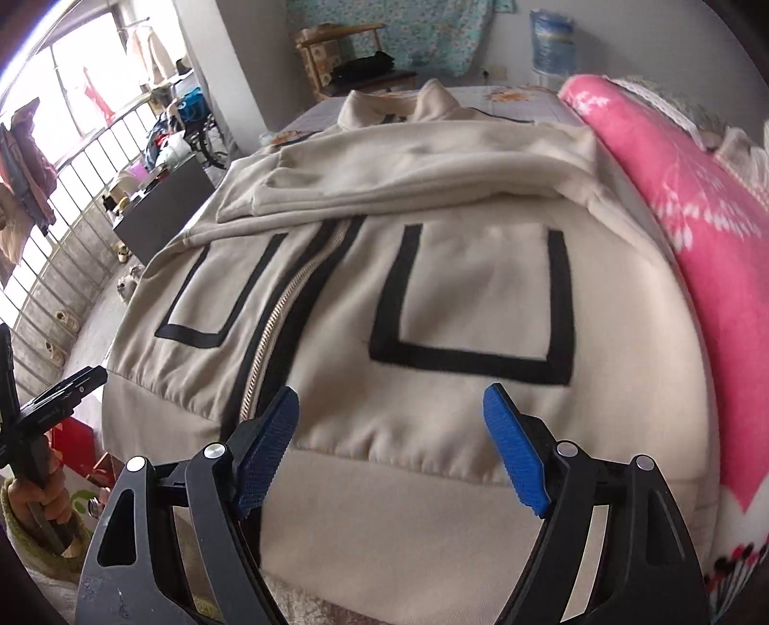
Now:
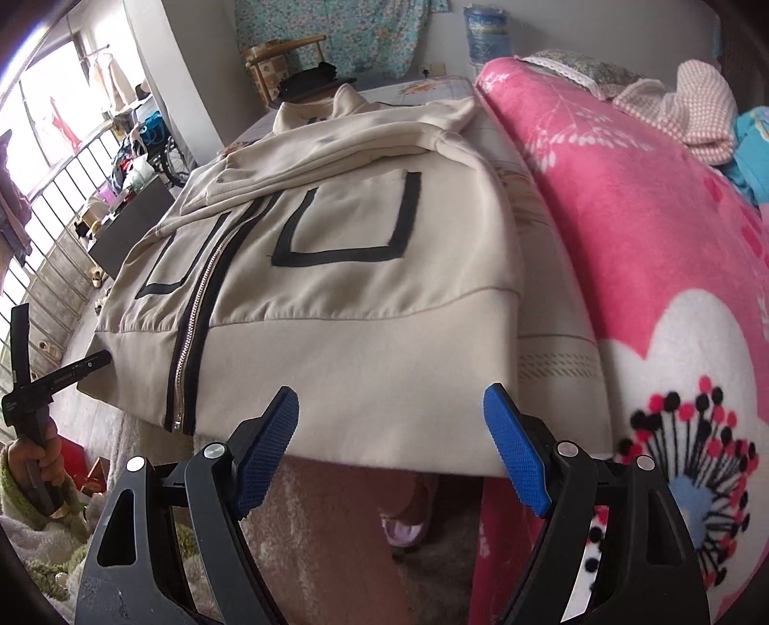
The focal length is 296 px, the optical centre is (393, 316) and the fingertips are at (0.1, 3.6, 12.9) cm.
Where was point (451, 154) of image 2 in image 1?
[611, 222]
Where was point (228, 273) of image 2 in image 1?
[299, 351]
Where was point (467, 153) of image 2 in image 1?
[637, 231]
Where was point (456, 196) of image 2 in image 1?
[619, 288]
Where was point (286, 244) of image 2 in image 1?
[392, 325]
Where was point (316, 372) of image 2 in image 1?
[458, 554]
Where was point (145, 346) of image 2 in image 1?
[172, 426]
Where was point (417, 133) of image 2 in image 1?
[562, 176]
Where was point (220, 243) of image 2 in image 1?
[282, 290]
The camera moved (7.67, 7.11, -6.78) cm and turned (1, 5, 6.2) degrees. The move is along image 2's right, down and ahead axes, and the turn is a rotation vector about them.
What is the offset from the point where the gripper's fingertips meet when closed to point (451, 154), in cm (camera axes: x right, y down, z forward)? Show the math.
In image 1: (611, 222)
Lens distortion: too large to triangulate
Estimated depth ≈ 23.7 cm
Right of the camera ≈ 5.3 cm
Down from the camera ≈ -14.8 cm
Offset = (right, down, depth) − fingertips = (5.3, -14.8, 23.7) − (0.1, 3.6, 12.9) = (5.2, -18.4, 10.8) cm
If I closed now, would that point be between the fingertips? no
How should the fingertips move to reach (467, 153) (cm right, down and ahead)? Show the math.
In image 1: (637, 231)
Lens distortion: too large to triangulate
Estimated depth ≈ 21.9 cm
Right of the camera ≈ 6.4 cm
Down from the camera ≈ -13.9 cm
Offset = (right, down, depth) − fingertips = (6.4, -13.9, 21.9) − (0.1, 3.6, 12.9) = (6.3, -17.5, 9.0) cm
If I closed now, would that point be between the fingertips? no
